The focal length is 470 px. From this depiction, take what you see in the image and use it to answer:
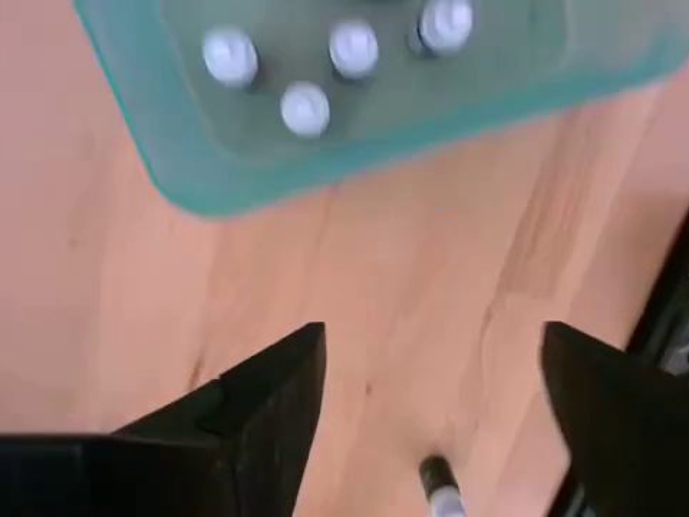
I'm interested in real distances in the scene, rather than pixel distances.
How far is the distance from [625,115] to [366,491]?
24.5cm

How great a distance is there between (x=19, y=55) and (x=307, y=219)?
12.7 cm

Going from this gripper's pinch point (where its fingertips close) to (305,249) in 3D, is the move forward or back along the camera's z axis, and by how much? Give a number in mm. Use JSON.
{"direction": "forward", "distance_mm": 116}

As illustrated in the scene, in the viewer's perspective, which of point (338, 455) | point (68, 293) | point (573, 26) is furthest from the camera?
point (338, 455)

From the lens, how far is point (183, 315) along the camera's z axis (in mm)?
229

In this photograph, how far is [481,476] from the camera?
0.269 meters

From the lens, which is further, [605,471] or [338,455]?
[338,455]

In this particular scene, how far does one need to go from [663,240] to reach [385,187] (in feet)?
0.515

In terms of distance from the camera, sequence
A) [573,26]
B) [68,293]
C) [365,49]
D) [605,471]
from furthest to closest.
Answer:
[68,293], [573,26], [365,49], [605,471]

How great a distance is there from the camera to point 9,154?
20.4cm

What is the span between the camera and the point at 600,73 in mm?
208

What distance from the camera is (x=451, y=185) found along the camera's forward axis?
219mm

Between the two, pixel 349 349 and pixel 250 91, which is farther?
pixel 349 349

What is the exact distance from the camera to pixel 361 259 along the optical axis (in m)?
0.226

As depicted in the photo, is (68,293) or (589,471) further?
(68,293)

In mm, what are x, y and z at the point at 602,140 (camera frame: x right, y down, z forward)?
(127, -59, 217)

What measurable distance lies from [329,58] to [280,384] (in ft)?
0.535

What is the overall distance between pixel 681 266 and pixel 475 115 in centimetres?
14.6

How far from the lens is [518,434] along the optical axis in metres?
0.263

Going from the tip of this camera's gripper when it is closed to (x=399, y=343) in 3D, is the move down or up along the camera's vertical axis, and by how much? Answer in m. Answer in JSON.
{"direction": "down", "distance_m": 0.024}

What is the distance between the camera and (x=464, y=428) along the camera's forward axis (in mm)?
259

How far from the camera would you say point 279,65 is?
0.653 ft

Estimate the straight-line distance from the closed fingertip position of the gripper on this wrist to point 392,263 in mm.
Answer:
122

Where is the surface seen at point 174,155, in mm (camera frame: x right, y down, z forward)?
(-72, -44, 208)

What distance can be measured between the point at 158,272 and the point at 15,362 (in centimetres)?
8.0

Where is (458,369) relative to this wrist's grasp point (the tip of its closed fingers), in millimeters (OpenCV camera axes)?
(41, 40, 140)

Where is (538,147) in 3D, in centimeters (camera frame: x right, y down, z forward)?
(9.4, -5.4, 21.6)
